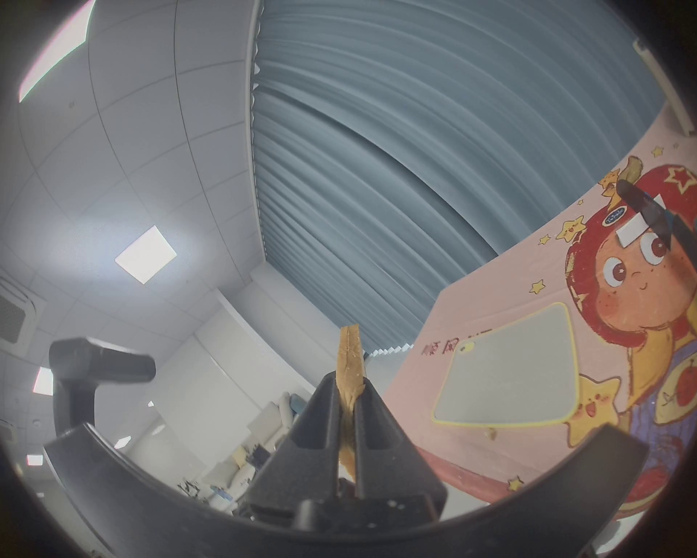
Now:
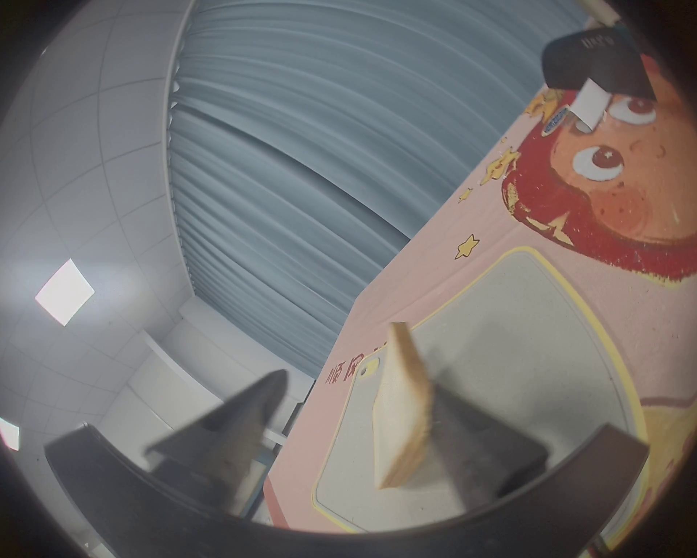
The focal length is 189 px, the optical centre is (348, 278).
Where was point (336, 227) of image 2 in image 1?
[420, 220]
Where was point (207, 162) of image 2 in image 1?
[295, 145]
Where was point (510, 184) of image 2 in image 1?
[572, 254]
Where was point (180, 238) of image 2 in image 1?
[258, 209]
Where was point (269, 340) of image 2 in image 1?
[330, 308]
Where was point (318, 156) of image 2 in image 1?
[411, 155]
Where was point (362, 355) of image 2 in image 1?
[457, 339]
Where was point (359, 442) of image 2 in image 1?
[463, 385]
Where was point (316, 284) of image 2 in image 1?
[390, 266]
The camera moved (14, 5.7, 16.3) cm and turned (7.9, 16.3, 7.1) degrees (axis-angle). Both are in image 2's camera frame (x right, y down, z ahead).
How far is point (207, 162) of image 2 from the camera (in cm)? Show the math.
In image 1: (295, 145)
Lens distortion: too large to triangulate
Depth: about 106.5 cm
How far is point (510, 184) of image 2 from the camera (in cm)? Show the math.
In image 1: (572, 254)
Lens distortion: too large to triangulate
Depth: about 16.7 cm
